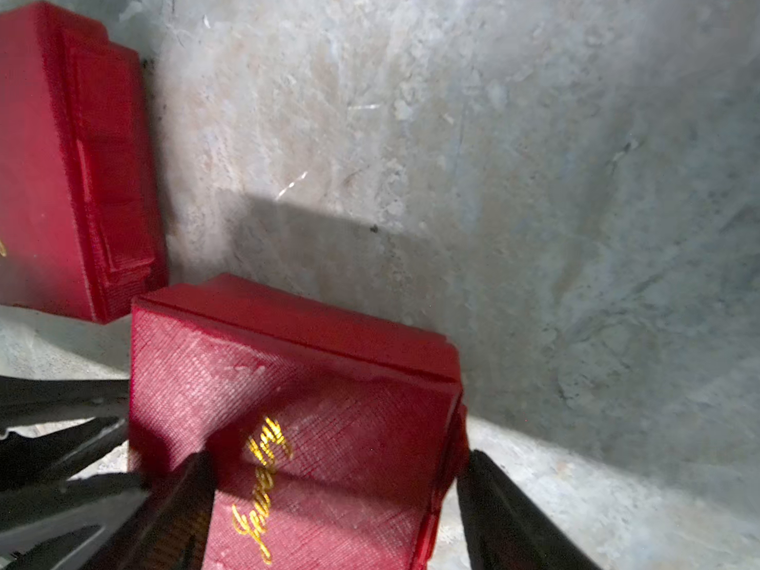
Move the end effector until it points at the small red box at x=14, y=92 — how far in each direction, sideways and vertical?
0.092m to the left, 0.088m up.

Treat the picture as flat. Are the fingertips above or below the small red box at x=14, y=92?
Below.

